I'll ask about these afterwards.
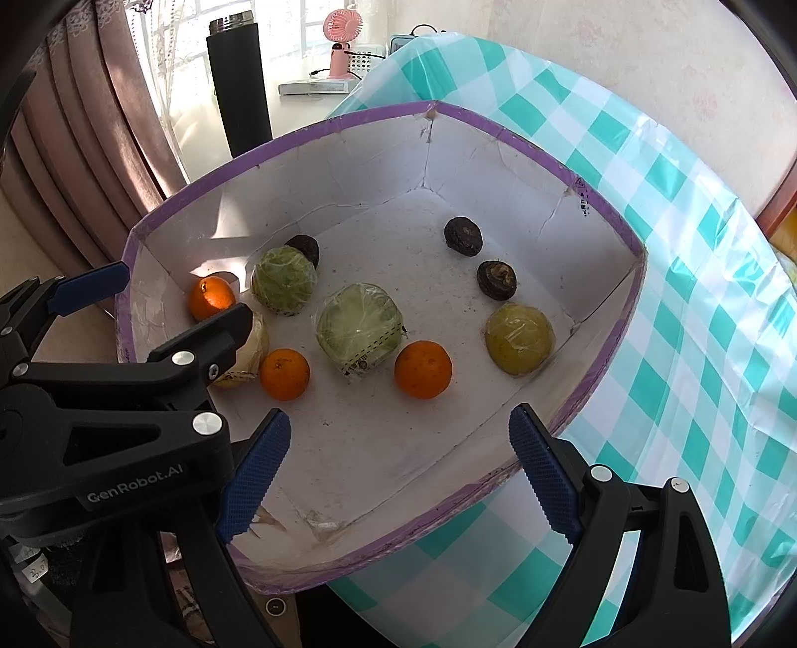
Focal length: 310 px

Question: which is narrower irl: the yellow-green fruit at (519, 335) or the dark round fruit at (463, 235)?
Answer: the dark round fruit

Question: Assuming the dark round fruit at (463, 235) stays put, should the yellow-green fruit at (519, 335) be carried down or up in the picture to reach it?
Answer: up

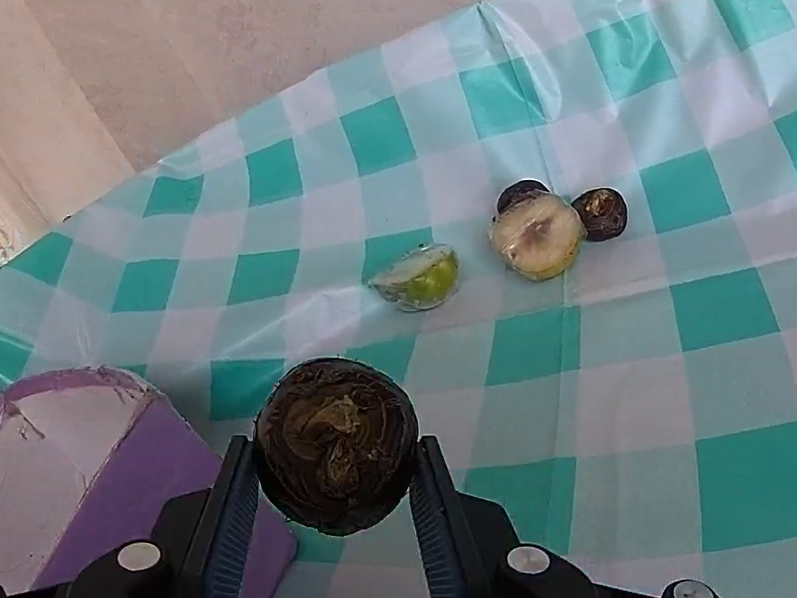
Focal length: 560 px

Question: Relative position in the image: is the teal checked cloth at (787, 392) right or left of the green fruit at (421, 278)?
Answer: right

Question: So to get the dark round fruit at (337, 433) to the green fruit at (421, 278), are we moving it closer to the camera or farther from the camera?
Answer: farther

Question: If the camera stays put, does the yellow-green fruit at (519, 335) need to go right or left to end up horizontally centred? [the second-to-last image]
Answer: left

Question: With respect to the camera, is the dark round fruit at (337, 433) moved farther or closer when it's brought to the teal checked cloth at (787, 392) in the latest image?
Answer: farther

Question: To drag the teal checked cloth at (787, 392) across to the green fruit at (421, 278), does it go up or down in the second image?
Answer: up

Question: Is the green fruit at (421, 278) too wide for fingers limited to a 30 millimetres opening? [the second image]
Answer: yes

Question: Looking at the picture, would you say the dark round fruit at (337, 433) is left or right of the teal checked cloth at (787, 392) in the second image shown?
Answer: left

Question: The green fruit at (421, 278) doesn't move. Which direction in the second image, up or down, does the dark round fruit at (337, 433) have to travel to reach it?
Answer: up

